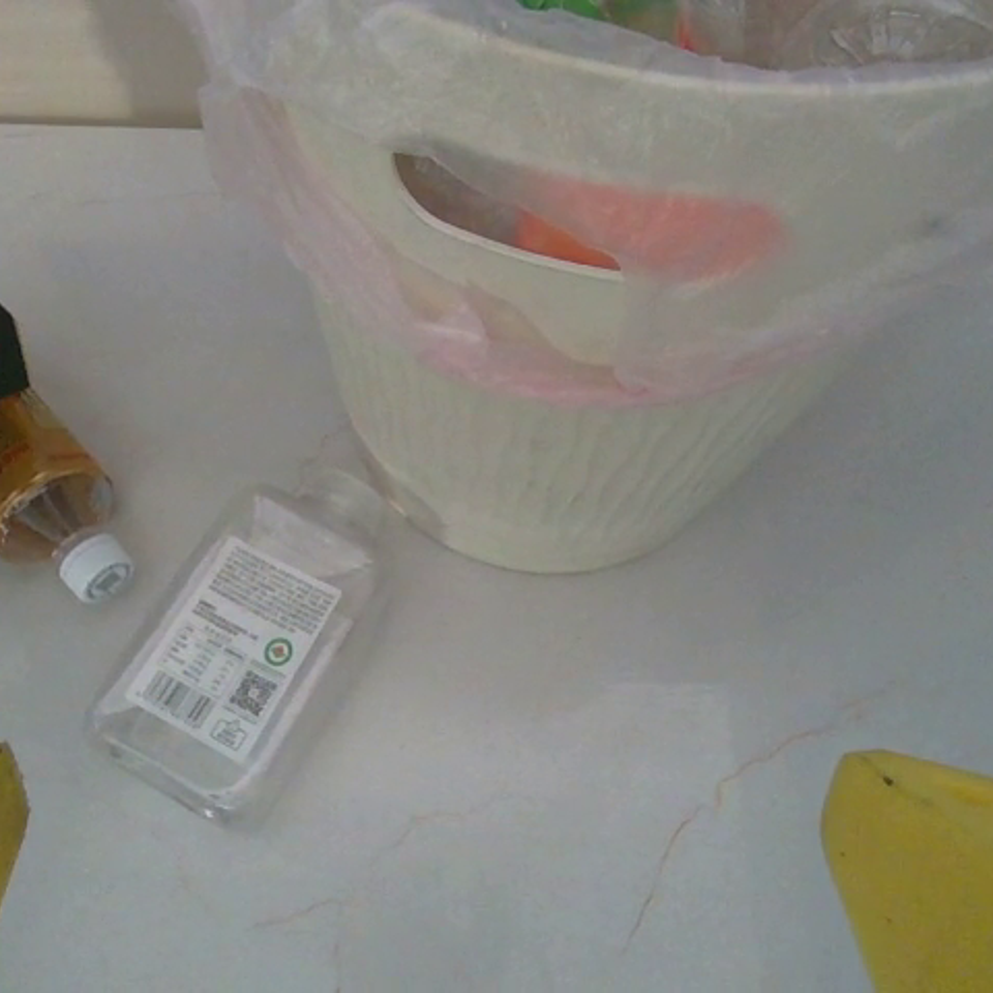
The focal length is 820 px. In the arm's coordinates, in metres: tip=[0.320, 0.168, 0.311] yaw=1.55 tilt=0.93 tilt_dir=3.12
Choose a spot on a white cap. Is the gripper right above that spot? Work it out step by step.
White cap: pixel (96, 565)
Going straight down, the gripper lands at: (414, 874)
Error right in the picture ≈ -0.155 m
Error up in the picture ≈ 0.133 m
Picture right, in the arm's axes = (cos(yaw), sin(yaw)) = (cos(1.55), sin(1.55)) = (0.021, 1.000)
Picture up, in the arm's axes = (-sin(yaw), cos(yaw)) = (-1.000, 0.021)
Move = error right × picture right + error up × picture up = -0.155 × (0.021, 1.000) + 0.133 × (-1.000, 0.021) = (-0.136, -0.152) m
New position = tip + move = (0.320, 0.168) + (-0.136, -0.152) = (0.184, 0.016) m
Length of the move = √((-0.136)² + (-0.152)²) = 0.204 m
Lined up (within 0.02 m)? 0.204 ≥ 0.02, so no
